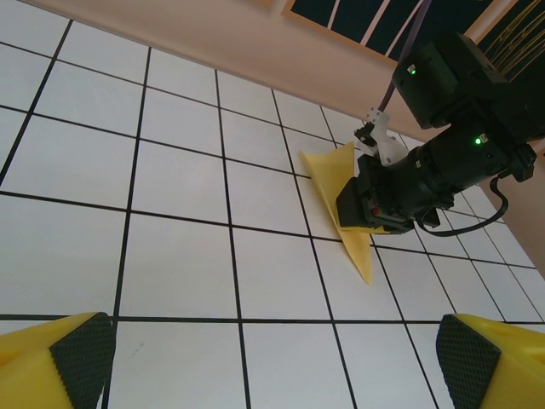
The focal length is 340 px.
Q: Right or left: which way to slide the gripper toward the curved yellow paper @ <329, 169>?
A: Right
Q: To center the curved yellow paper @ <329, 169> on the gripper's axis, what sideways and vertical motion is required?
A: 0.076 m to the right and 0.086 m down
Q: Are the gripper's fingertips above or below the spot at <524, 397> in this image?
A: Above
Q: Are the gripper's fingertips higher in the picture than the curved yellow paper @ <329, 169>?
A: No
